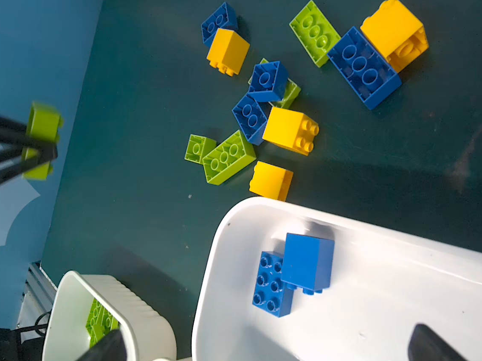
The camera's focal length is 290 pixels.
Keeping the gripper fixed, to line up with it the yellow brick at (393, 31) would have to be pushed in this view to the left.
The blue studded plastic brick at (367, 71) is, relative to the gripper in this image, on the right.
